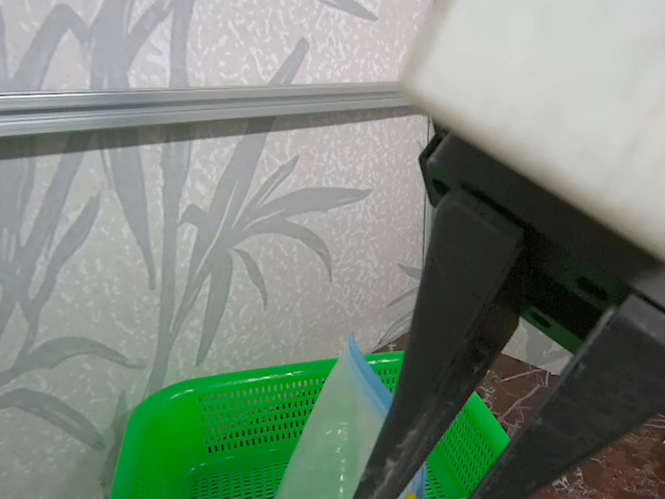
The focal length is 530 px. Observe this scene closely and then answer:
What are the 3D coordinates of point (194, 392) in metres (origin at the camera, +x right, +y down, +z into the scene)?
(-0.157, 0.158, 0.625)

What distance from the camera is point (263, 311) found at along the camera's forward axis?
754 mm

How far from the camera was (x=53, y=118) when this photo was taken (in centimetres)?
51.0

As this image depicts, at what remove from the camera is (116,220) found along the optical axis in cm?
59.9

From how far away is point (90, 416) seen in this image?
61.1 centimetres

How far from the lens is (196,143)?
645mm

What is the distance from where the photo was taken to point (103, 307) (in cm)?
60.4

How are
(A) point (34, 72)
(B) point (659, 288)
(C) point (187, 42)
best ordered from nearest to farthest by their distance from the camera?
(B) point (659, 288) → (A) point (34, 72) → (C) point (187, 42)

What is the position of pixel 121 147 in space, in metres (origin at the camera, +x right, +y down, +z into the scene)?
(-0.209, -0.092, 0.590)

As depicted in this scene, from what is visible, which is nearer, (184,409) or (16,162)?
(16,162)

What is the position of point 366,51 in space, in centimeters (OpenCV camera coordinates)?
(5.5, -26.2, 79.8)

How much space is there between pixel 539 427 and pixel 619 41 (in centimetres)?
8.3

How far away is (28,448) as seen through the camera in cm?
57.1

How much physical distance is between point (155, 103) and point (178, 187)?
0.097 meters

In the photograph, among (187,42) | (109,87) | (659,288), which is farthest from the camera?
(187,42)

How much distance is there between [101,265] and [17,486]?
229 millimetres

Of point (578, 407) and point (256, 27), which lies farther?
point (256, 27)

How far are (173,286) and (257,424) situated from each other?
18.4 cm

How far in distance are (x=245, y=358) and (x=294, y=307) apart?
100mm

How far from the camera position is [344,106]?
0.745 meters

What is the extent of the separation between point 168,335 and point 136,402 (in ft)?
0.266

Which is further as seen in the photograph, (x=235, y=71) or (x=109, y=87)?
(x=235, y=71)

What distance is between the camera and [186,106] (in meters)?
0.592
